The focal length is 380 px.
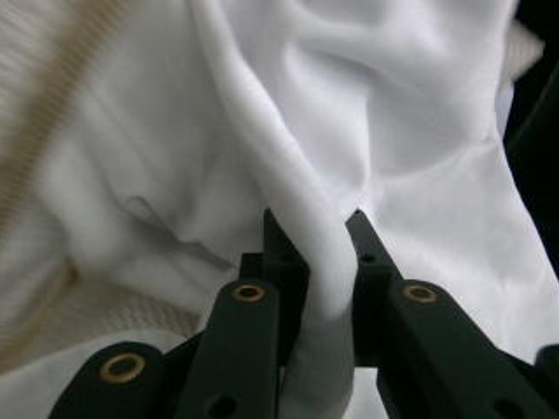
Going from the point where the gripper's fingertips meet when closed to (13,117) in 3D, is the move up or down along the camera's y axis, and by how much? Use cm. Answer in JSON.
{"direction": "up", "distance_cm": 3.1}

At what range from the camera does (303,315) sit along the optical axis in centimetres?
7.8

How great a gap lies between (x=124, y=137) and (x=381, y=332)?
85 millimetres

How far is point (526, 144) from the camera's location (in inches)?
11.12

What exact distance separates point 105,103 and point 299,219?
67 mm

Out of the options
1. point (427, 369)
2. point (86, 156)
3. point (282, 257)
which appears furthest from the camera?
point (86, 156)

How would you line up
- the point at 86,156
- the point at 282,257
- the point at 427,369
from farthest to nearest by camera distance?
1. the point at 86,156
2. the point at 282,257
3. the point at 427,369

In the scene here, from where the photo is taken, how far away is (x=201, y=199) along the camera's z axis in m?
0.109

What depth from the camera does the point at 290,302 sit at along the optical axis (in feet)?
0.259

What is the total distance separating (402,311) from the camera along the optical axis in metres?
0.067

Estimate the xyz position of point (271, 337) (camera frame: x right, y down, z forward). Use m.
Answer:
(-0.001, 0.020, 0.060)

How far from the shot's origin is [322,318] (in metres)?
0.074

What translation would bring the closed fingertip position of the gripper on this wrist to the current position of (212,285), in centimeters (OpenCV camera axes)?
(-3.0, 1.6, 0.5)

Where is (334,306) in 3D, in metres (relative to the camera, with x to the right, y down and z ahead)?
(0.011, 0.019, 0.074)

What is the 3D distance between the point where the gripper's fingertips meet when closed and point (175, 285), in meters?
0.043

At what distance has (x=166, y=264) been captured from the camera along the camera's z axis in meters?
0.115

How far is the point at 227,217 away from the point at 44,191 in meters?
0.048

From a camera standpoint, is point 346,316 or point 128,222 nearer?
point 346,316

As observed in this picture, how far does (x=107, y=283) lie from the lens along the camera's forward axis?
106 mm

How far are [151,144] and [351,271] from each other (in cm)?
6.7

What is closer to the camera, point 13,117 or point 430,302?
point 430,302

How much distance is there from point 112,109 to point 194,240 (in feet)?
0.143

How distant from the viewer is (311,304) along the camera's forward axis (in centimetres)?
7.6

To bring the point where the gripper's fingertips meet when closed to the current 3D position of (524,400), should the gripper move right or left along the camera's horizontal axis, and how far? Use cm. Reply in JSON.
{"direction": "right", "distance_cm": 2.2}

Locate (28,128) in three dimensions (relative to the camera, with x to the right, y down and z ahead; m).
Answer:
(-0.066, -0.021, 0.099)
